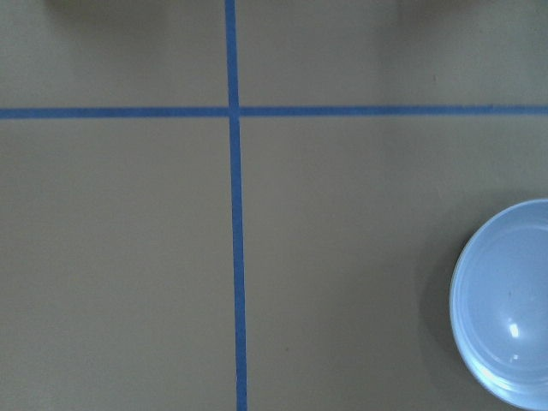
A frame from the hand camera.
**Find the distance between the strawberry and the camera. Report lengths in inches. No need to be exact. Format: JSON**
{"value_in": null}

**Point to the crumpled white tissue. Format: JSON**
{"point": null}

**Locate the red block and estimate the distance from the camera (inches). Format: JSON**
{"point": null, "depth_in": null}

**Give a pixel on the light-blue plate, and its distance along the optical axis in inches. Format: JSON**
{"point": [510, 308], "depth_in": 16}

